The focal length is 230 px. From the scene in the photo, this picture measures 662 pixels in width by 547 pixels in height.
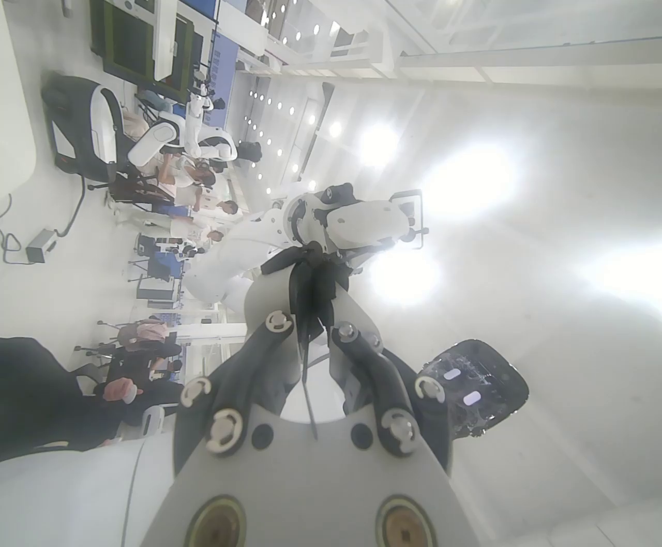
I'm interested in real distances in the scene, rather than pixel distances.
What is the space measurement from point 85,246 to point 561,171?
5.750 meters

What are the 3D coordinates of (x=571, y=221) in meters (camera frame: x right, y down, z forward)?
(3.210, -0.629, 2.926)

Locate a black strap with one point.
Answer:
[305, 372]

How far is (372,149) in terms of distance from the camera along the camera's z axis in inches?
203.57

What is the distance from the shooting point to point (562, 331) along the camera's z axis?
2.926 metres

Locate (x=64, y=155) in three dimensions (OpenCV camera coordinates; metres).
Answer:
(-1.856, -0.852, 1.689)

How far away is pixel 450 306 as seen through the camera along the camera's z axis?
3.877 m

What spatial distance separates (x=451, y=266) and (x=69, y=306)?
4989 mm

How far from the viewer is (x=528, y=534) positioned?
119.35 inches

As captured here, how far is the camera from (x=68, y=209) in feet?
6.503

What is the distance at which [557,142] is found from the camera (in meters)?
3.079

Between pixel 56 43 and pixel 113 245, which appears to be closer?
pixel 56 43

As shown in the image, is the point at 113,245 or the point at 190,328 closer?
the point at 113,245

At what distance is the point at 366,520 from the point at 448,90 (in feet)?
19.208

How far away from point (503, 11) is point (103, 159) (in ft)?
19.452

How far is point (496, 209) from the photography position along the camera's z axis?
3510 millimetres

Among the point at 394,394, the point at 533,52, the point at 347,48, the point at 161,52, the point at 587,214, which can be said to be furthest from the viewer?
the point at 347,48

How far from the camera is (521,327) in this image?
3.225 meters
